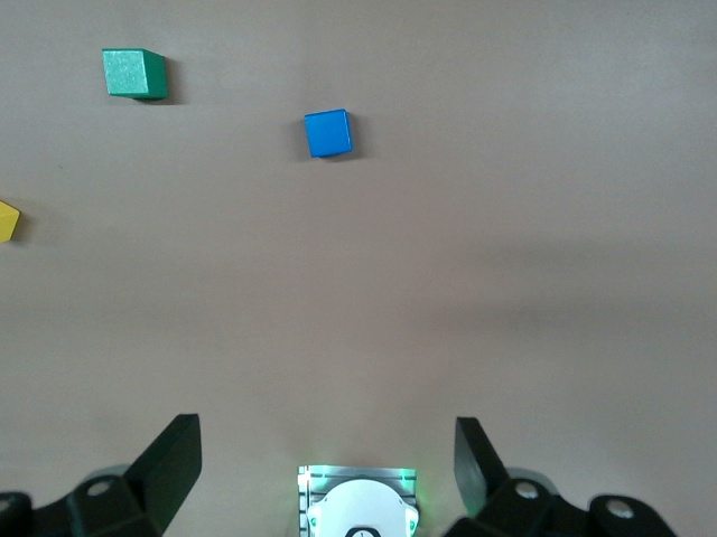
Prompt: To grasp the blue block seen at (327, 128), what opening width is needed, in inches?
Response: Roughly 2.0 inches

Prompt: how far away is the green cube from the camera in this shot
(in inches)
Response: Roughly 19.4 inches

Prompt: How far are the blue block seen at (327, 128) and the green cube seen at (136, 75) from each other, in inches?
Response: Roughly 8.9 inches

